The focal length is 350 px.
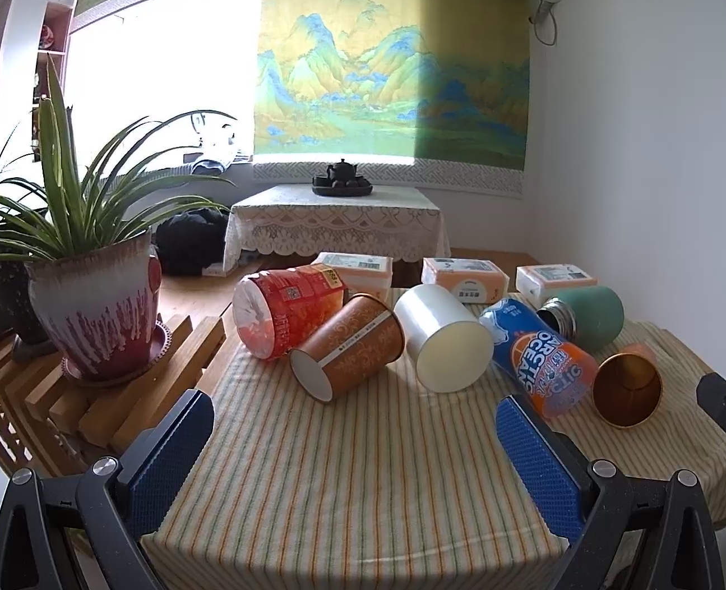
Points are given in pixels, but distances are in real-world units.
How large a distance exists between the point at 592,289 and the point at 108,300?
0.515m

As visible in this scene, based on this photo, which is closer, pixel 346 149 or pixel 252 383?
pixel 252 383

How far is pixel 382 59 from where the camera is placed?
1.436m

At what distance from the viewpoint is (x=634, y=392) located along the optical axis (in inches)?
10.81

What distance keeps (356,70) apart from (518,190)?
3.510 ft

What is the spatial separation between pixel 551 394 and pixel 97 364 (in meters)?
0.422

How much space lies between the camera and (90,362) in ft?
0.862

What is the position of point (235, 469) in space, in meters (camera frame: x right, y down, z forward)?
(-0.088, 0.121, 0.206)

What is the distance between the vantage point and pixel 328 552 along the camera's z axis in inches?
6.18

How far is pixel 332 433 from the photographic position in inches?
9.76

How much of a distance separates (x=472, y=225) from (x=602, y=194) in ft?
2.551

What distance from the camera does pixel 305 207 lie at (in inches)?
42.73

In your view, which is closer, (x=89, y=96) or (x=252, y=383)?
(x=252, y=383)

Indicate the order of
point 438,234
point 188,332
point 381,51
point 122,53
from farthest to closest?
point 122,53 > point 381,51 > point 438,234 > point 188,332

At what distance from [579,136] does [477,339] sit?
1.500 meters

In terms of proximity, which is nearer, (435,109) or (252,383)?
(252,383)

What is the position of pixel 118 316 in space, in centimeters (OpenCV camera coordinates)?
(-22.7, 2.0, 26.3)

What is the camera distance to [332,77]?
1.481m

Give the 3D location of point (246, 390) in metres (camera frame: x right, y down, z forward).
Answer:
(-0.103, 0.085, 0.287)

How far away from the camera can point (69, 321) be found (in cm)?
22.8

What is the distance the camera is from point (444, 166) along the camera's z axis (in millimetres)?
1670

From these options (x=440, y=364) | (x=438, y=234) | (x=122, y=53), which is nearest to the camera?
(x=440, y=364)

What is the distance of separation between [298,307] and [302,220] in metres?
0.849
